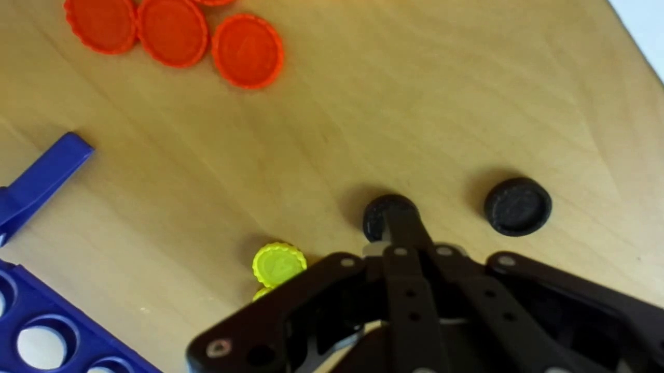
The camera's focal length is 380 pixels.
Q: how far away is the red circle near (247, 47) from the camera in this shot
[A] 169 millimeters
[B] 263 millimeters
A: [A] 169 millimeters
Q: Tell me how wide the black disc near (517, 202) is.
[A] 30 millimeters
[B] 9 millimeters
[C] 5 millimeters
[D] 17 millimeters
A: [A] 30 millimeters
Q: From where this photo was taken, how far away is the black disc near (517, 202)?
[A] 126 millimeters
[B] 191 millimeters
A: [B] 191 millimeters
